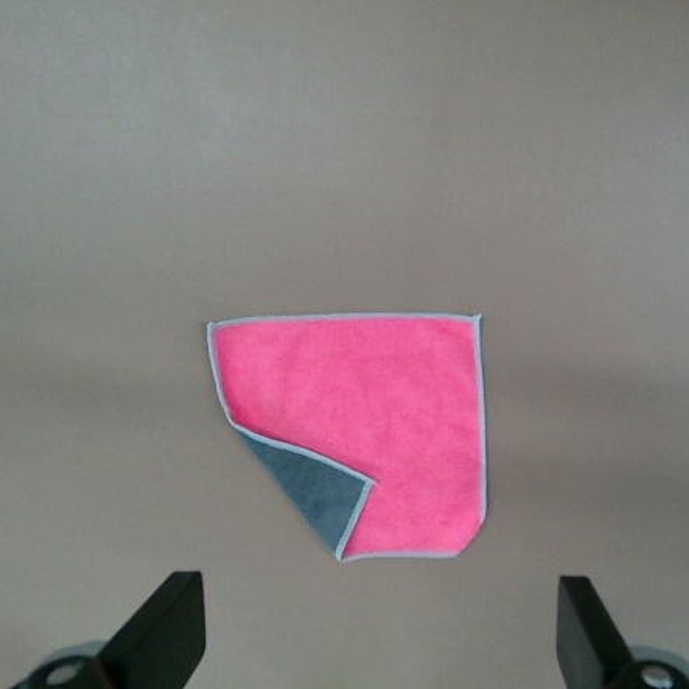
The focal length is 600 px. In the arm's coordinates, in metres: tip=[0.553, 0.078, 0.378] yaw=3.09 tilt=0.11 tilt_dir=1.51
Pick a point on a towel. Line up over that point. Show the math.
Towel: at (358, 406)
Spot straight below the gripper: (410, 342)
Gap right in the picture: about -0.049 m
Gap up in the picture: about -0.059 m
Picture right, in the arm's axes = (cos(yaw), sin(yaw)) = (cos(3.09), sin(3.09)) = (-0.999, 0.052)
Picture up, in the arm's axes = (-sin(yaw), cos(yaw)) = (-0.052, -0.999)
Move = gap right * picture right + gap up * picture up = -0.049 * (-0.999, 0.052) + (-0.059) * (-0.052, -0.999) = (0.052, 0.056) m
Target = tip + move = (0.553, 0.078) + (0.052, 0.056) = (0.605, 0.134) m
Distance to move = sqrt(0.052^2 + 0.056^2) = 0.076 m
Lined up already (within 0.02 m)? 0.076 >= 0.02, so no
